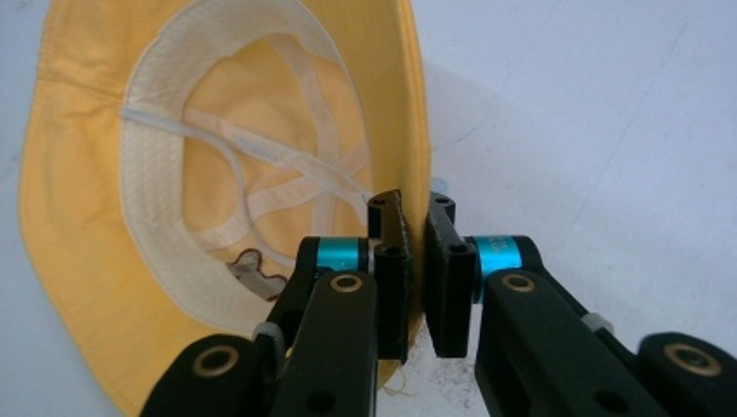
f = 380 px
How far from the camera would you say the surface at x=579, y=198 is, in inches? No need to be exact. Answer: I'd say 8 inches.
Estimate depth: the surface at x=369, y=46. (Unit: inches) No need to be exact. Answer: Roughly 5 inches.
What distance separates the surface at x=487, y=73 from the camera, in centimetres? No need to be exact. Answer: Roughly 24 centimetres from the viewpoint.
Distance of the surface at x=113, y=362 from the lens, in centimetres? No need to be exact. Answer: Somewhere near 20 centimetres.
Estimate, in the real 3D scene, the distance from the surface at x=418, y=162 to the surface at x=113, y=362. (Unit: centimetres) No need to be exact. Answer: ~20 centimetres
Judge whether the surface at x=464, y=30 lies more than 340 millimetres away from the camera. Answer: No.
